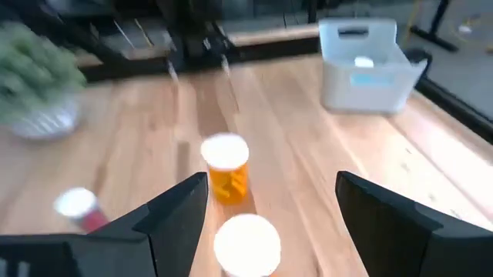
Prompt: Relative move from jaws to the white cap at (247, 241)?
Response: left by 14 mm, down by 72 mm, forward by 42 mm

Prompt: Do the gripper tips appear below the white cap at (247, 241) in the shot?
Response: nope

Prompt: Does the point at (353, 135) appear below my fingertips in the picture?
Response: nope

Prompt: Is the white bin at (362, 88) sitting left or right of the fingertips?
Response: right

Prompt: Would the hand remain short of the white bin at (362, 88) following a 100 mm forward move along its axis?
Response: yep

